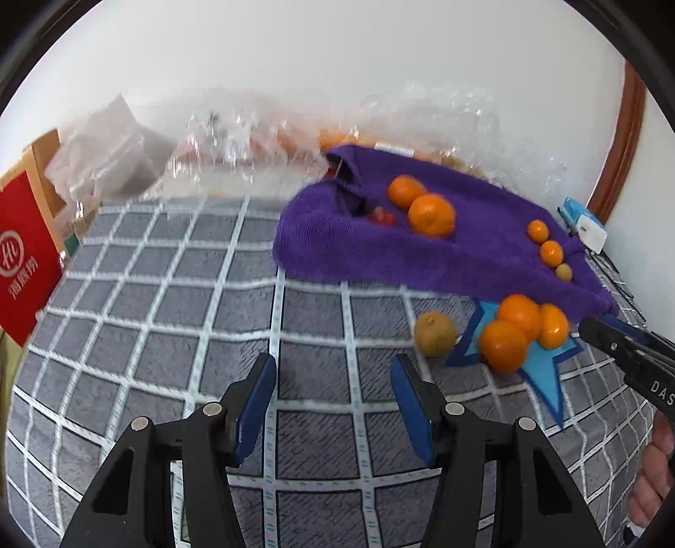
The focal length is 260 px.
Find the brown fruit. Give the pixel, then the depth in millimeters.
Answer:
(434, 334), 133 millimeters

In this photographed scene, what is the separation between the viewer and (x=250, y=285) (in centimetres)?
16.3

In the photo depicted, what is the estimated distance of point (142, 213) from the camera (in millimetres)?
187

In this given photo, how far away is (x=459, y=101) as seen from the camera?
318 millimetres

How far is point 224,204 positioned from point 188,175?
0.063 m

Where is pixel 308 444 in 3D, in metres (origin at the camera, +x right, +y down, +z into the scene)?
(-0.011, 0.069, 0.103)

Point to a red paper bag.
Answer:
(21, 261)

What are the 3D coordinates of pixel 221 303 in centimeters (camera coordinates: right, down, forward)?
(-7.0, 0.6, 15.1)

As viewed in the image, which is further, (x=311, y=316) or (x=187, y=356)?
(x=311, y=316)

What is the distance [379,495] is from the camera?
8.8 centimetres

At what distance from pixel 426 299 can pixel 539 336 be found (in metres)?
0.100

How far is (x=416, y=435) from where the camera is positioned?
0.234 feet

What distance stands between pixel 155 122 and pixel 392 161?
1.561 feet

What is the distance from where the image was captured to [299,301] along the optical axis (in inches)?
6.27

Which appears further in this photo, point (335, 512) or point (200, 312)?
point (200, 312)

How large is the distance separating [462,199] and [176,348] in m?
0.355

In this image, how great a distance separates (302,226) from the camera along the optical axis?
0.529 feet

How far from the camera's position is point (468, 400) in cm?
12.5

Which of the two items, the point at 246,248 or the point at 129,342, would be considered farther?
the point at 246,248
